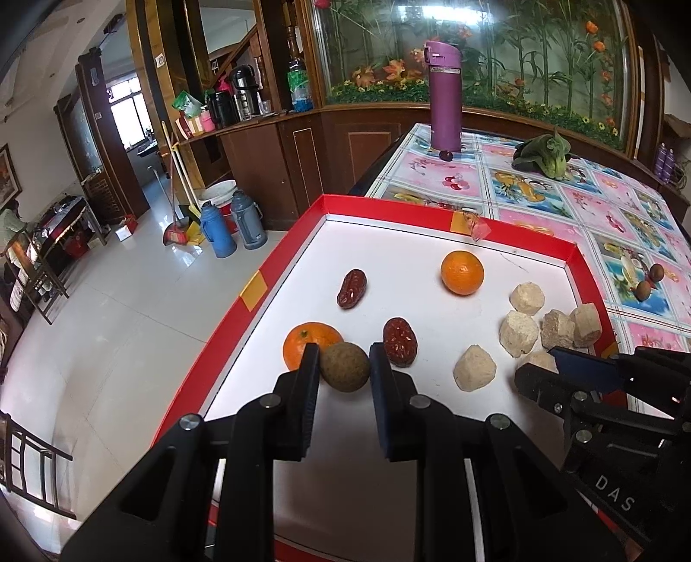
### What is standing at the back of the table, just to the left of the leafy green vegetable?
A purple bottle

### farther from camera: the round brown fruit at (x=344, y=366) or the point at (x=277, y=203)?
point at (x=277, y=203)

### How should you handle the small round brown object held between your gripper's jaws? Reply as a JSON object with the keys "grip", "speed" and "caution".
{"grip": "light but steady, with the jaws on opposite sides", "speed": "slow", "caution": "it is round and may slip or roll, so lower it fully before opening the jaws"}

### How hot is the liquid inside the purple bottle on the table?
I can't tell from a photo how hot anything inside the bottle is, or whether it holds any liquid.

